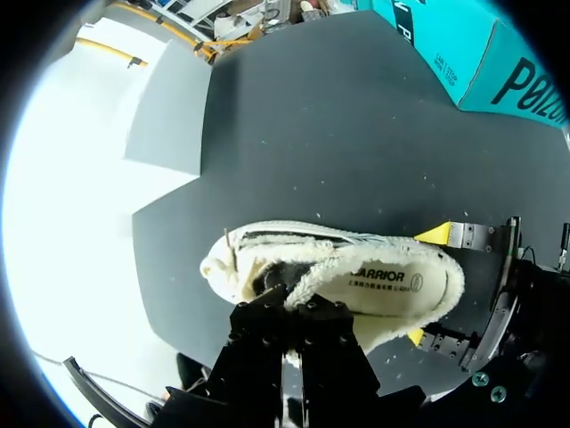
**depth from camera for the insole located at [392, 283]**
14.0 cm

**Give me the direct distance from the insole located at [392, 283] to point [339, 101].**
21.1 cm

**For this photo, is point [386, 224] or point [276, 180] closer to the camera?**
Point [386, 224]

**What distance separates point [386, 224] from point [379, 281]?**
6.0 cm

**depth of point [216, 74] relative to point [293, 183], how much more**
8.0 cm

